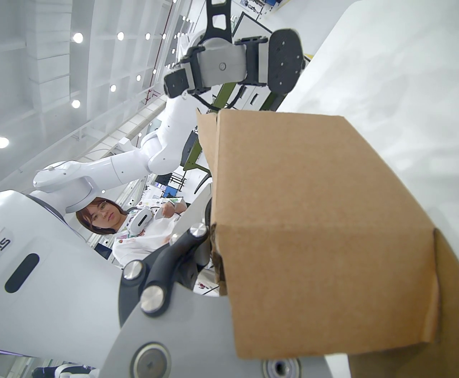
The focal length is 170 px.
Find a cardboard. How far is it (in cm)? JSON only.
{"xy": [354, 248], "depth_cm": 5.2}
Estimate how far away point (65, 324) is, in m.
0.277
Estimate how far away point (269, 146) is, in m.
0.084
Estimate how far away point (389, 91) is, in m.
0.216
